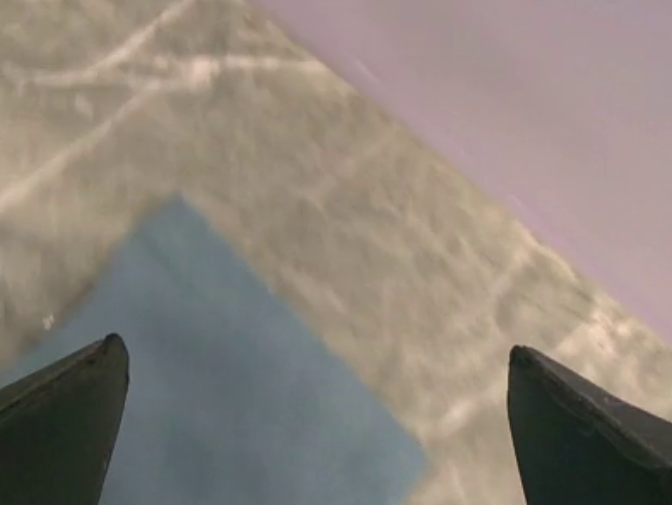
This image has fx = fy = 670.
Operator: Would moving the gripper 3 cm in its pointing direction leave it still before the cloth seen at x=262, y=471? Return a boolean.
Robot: true
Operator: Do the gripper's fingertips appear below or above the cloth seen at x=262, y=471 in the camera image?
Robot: above
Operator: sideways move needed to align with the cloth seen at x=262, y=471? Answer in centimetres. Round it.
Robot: left: 3 cm
